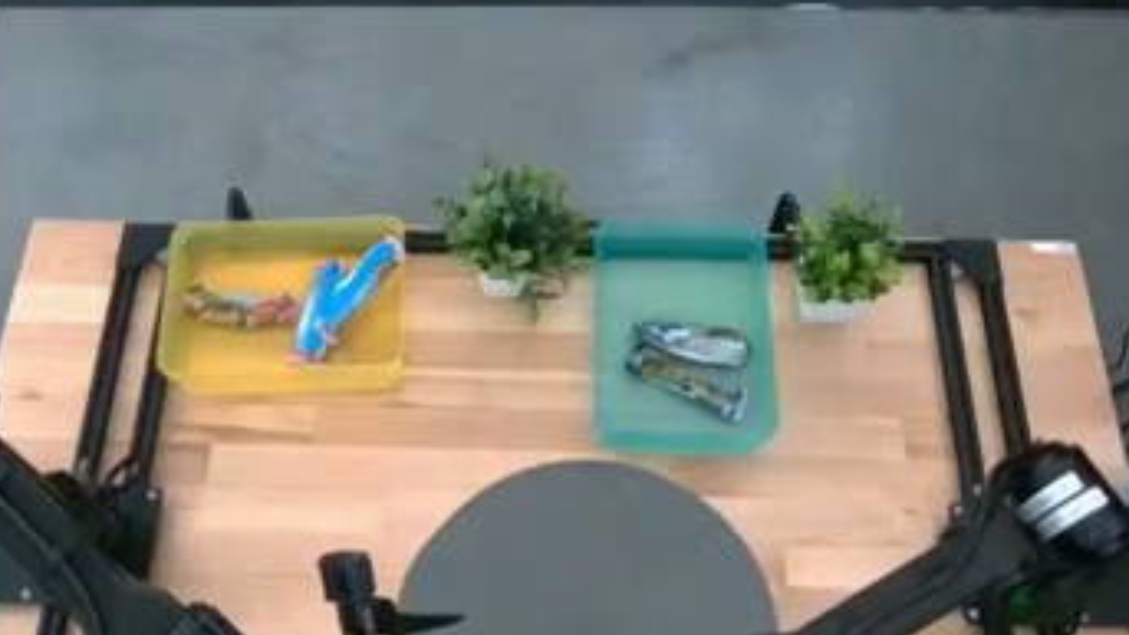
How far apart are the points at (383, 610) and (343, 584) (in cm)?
4.1
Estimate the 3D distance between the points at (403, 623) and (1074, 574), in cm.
44.6
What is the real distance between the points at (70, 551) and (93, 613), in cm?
4.1
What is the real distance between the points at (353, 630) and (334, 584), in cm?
3.8
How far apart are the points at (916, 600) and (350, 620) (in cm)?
38.4
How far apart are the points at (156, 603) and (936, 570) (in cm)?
48.8
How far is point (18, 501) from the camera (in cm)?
64.0
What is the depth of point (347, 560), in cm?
72.8
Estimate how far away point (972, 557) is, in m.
0.652
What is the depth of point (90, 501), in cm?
90.9
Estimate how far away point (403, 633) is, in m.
0.748
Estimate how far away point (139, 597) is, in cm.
64.9
